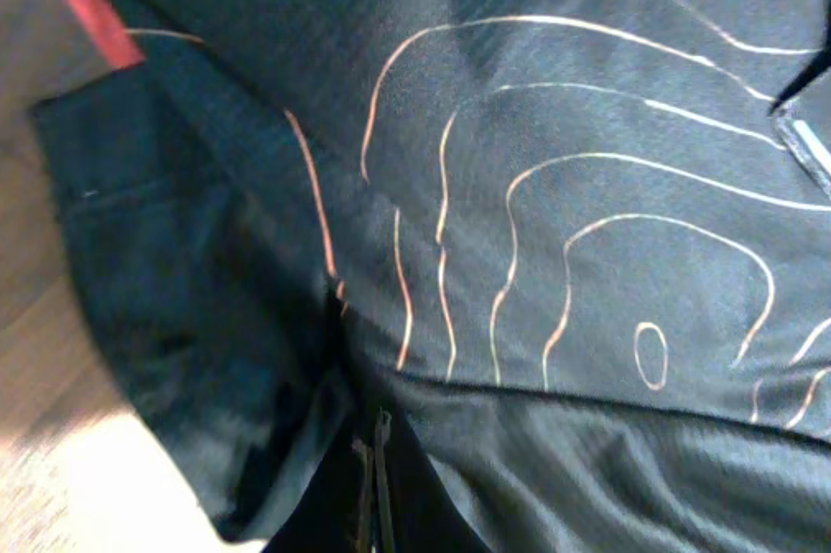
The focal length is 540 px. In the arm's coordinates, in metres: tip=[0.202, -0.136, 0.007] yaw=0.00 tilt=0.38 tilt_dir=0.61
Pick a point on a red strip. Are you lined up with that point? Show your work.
Red strip: pixel (88, 2)
Where the gripper would land: (344, 406)
Error right in the picture ≈ -0.041 m
Error up in the picture ≈ 0.075 m
Picture right, in the arm's axes = (cos(yaw), sin(yaw)) = (cos(0.00), sin(0.00)) = (1.000, 0.000)
Picture up, in the arm's axes = (-sin(yaw), cos(yaw)) = (0.000, 1.000)
Move = error right * picture right + error up * picture up = -0.041 * (1.000, 0.000) + 0.075 * (0.000, 1.000) = (-0.041, 0.075) m
Goal = tip + move = (0.202, -0.136) + (-0.041, 0.075) = (0.161, -0.061) m
Length of the move = sqrt((-0.041)^2 + 0.075^2) = 0.085 m
Lined up (within 0.02 m)? 0.085 >= 0.02, so no
